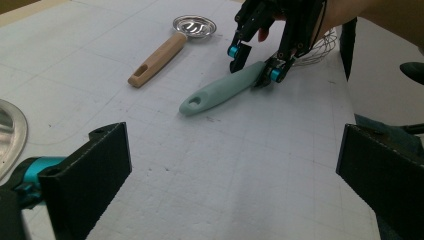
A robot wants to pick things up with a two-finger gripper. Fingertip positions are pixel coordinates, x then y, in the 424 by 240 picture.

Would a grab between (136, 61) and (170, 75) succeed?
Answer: Yes

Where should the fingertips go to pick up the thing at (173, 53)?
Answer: [[144, 56], [174, 69]]

